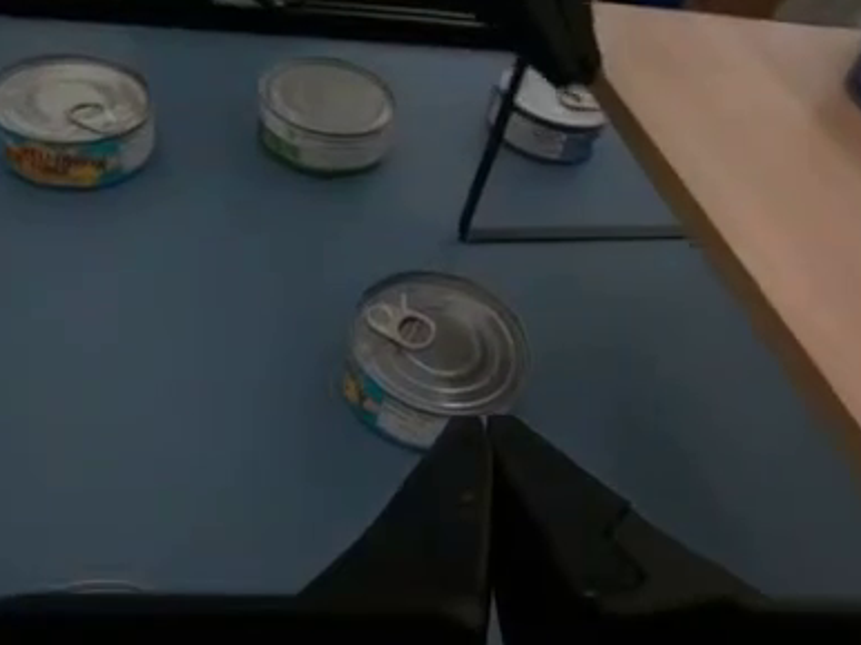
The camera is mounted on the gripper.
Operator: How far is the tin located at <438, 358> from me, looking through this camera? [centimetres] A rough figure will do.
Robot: 32
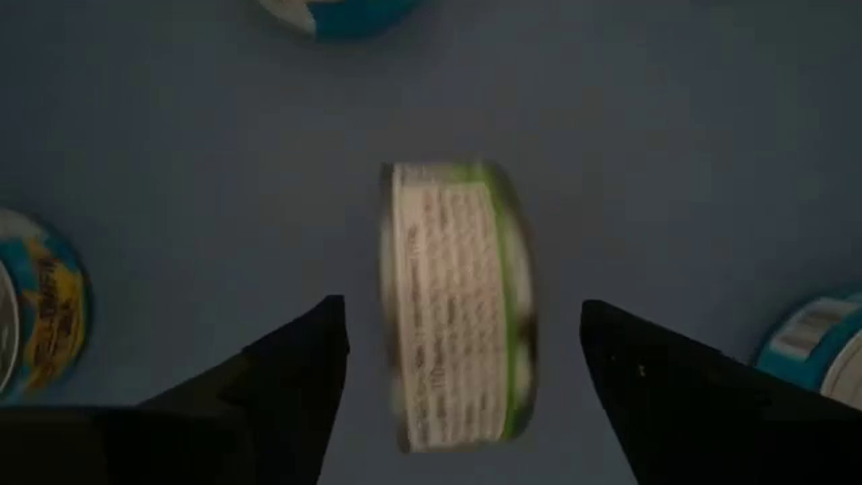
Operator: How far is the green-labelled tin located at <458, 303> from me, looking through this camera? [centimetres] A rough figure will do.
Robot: 9
